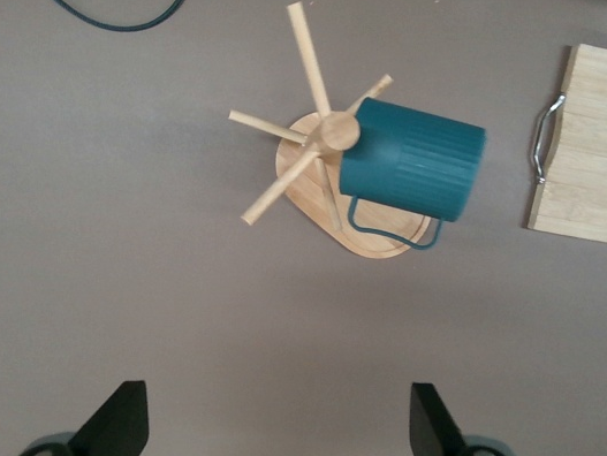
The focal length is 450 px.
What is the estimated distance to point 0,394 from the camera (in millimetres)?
582

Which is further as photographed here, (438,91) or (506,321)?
(506,321)

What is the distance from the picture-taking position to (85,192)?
0.56 m

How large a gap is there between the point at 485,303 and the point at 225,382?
37.5cm

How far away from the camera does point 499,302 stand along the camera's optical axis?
61.4 cm

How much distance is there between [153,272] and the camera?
576 millimetres

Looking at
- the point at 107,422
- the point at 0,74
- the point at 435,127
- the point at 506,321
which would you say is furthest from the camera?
the point at 506,321

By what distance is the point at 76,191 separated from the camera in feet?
1.82

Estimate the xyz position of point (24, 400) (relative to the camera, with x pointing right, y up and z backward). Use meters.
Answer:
(-0.372, -0.230, -0.586)

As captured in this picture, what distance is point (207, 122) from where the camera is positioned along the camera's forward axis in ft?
1.83

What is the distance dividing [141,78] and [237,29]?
0.13 m

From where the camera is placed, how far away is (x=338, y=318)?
601 mm

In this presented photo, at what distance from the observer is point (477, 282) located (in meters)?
0.61

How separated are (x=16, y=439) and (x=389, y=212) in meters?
0.58

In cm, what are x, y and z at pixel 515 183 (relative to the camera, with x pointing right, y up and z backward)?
(28.3, 5.9, -59.4)

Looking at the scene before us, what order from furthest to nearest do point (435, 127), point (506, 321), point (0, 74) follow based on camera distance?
point (506, 321)
point (0, 74)
point (435, 127)

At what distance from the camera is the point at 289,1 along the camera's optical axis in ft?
1.79

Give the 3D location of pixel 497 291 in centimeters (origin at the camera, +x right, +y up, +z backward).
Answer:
(26.8, -8.9, -61.2)

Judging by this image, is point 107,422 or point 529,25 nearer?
point 107,422

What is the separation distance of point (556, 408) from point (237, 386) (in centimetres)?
46.7

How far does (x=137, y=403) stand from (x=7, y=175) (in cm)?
52.5

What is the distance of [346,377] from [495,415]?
23.2 centimetres
